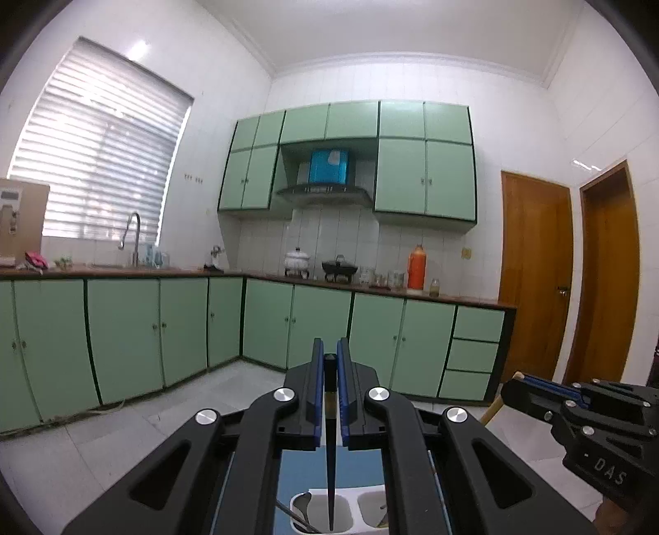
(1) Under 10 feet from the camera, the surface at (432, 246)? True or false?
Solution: True
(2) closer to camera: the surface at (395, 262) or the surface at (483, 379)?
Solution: The surface at (483, 379)
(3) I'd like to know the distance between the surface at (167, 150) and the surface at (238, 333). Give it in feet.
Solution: 5.5 feet
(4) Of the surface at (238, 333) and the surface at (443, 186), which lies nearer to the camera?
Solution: The surface at (443, 186)
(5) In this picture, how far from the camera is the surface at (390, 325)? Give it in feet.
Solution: 5.4 feet
